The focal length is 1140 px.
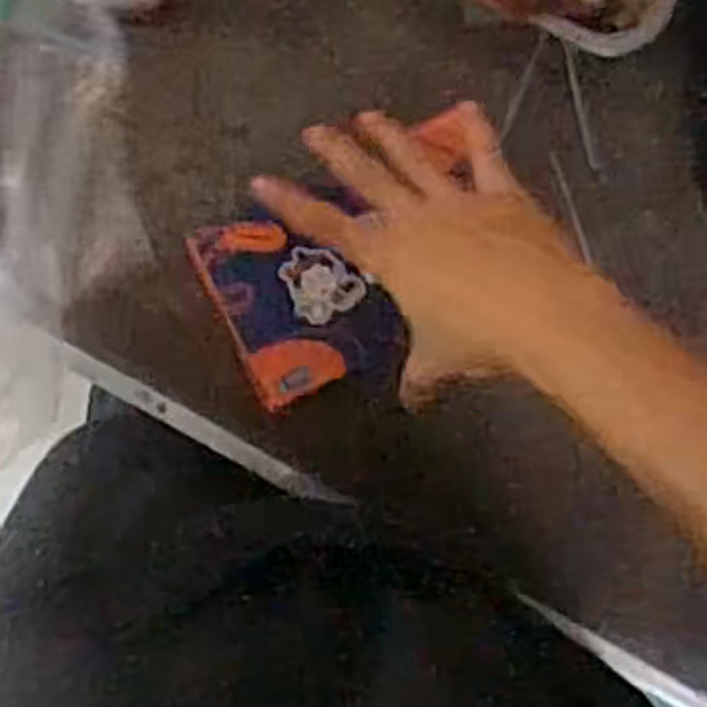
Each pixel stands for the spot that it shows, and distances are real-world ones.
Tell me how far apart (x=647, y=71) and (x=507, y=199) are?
0.676 feet

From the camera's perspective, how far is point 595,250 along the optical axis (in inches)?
29.31

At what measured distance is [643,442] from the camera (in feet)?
1.767

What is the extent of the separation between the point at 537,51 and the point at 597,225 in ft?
0.407

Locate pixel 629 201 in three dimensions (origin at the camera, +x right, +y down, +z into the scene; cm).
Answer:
(17.7, -9.9, 73.7)

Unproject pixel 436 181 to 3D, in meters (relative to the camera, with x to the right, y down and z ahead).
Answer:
(0.043, -0.090, 0.587)

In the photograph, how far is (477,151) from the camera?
60.0 cm

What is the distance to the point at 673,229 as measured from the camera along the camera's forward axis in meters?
0.731

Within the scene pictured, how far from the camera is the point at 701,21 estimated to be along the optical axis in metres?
0.689

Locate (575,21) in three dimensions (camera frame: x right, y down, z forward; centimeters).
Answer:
(13.3, -20.1, 68.2)

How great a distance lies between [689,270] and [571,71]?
14.7cm

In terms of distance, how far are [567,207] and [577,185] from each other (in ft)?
0.050

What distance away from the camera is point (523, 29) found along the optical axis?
679mm

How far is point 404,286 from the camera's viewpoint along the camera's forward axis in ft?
1.833

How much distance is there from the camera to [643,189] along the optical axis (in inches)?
28.83

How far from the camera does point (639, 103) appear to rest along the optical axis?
0.717m

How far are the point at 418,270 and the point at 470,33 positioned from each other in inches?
7.91
